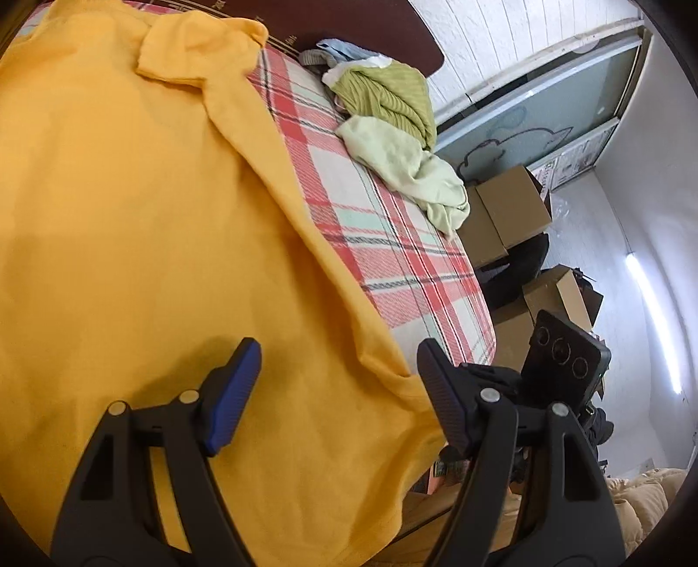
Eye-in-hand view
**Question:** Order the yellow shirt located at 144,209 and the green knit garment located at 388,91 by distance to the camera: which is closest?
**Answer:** Pretty sure it's the yellow shirt.

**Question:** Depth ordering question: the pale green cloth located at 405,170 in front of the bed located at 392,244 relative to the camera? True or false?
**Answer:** false

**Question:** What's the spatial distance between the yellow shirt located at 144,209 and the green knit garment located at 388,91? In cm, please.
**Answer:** They're about 43.3 centimeters apart.

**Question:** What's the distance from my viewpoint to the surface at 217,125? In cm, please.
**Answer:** Approximately 15.7 centimeters.

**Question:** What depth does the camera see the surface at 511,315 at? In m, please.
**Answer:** 1.078 meters from the camera.

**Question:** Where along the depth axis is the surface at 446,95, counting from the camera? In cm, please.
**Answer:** Somewhere near 59.8 centimeters.

